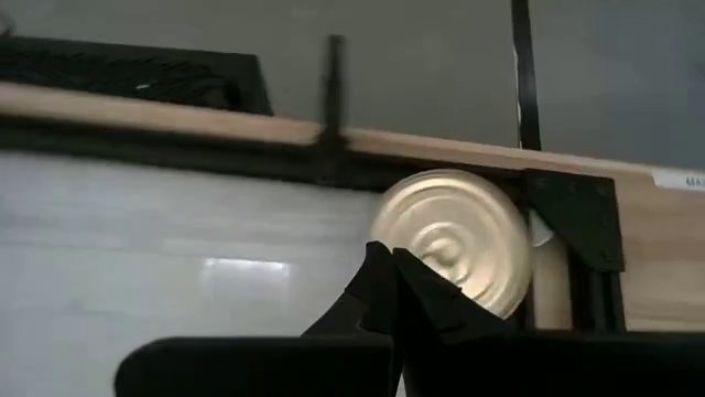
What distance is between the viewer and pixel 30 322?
0.625ft

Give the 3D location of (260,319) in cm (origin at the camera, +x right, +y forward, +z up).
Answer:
(-5.6, 20.3, -6.9)

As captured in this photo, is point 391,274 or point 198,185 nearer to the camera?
point 391,274

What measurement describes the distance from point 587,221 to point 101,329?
0.286m

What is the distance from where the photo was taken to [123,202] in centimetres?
21.6

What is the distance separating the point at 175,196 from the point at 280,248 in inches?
2.91

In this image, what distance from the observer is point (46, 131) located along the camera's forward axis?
219 millimetres

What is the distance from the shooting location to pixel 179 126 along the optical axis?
0.227 meters

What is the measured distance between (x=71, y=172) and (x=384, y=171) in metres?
0.198

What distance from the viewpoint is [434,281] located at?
3.14 inches

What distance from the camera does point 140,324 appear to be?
0.643 ft

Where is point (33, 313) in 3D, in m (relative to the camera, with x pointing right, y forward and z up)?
(-0.178, 0.192, -0.062)

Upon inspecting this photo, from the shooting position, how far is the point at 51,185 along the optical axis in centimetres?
21.4

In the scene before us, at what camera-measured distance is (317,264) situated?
0.216m

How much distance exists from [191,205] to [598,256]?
24.6 cm

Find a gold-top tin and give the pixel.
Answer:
(454, 242)

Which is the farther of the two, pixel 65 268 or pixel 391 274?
pixel 65 268

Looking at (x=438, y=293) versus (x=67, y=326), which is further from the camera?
(x=67, y=326)
